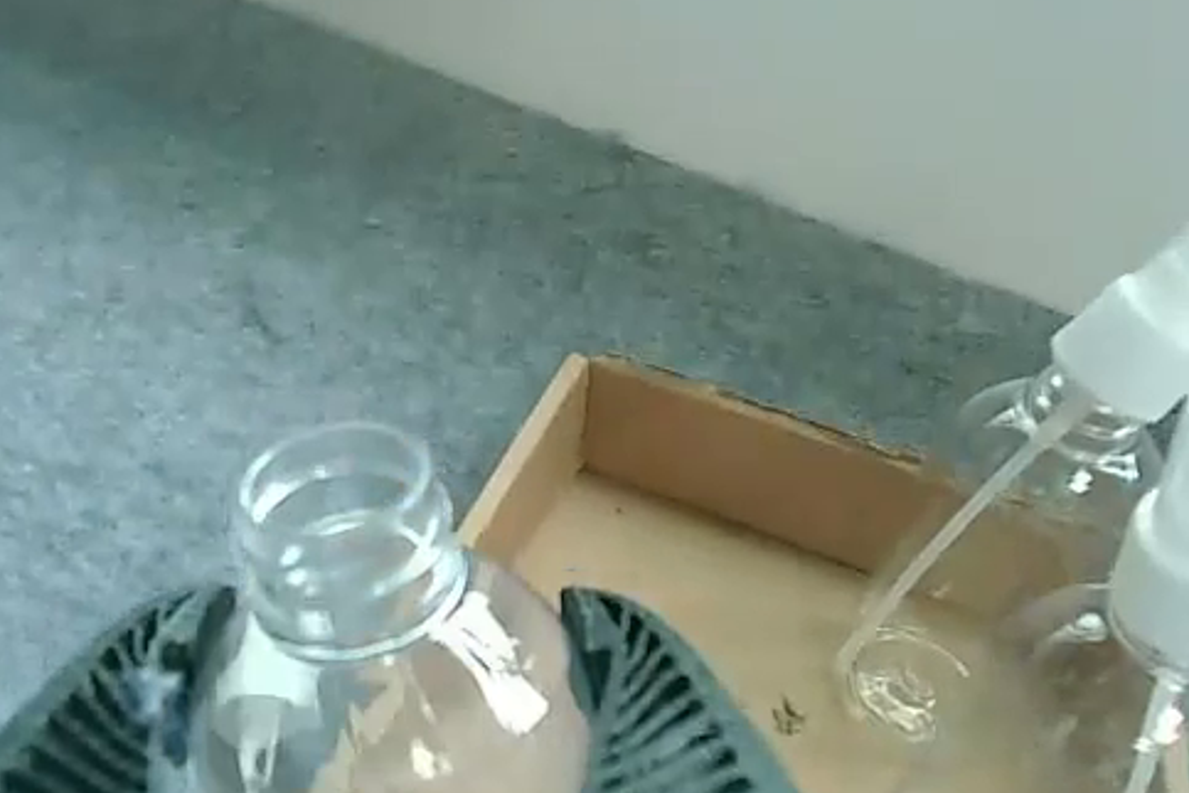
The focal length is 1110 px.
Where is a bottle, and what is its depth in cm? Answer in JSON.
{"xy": [390, 732], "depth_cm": 11.0}
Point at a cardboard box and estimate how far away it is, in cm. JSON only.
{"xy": [663, 491], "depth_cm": 31.8}
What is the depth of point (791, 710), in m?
0.27
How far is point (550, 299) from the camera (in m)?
0.39
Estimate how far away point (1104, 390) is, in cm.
19.8
